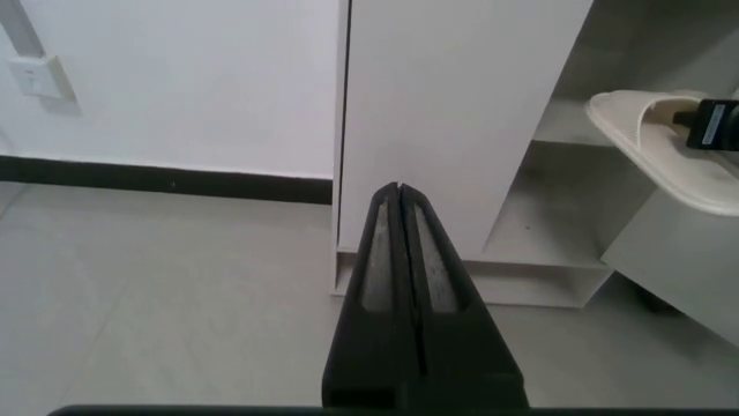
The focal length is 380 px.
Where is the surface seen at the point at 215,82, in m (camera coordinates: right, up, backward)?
(-0.226, 0.192, -0.562)

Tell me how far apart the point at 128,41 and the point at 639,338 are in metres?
0.882

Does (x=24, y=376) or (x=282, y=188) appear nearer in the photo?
(x=24, y=376)

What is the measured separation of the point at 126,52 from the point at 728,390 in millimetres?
997

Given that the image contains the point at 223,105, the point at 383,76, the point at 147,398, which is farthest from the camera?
the point at 223,105

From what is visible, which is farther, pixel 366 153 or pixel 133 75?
pixel 133 75

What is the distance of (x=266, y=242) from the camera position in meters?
0.628

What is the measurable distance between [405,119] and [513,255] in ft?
0.913

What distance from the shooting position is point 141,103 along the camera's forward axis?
1.908 feet

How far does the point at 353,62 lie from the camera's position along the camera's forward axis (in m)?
0.330

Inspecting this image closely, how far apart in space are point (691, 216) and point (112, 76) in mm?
779

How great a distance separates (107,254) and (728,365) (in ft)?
3.183

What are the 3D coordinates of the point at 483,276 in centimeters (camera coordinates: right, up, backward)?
(19.0, -10.8, -61.0)

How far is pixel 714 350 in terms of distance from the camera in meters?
0.577

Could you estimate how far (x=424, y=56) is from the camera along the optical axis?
0.328 metres

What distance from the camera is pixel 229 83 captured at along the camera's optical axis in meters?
0.563

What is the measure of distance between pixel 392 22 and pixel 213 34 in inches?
12.89

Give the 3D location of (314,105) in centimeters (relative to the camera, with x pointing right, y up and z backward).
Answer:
(-8.0, 16.3, -58.5)

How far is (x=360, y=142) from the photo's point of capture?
0.384m

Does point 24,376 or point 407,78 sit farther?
point 24,376

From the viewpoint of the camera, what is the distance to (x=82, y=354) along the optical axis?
0.484m

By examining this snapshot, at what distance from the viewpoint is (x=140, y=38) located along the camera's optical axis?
0.523m

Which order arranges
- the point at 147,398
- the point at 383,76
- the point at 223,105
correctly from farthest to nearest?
the point at 223,105 → the point at 147,398 → the point at 383,76
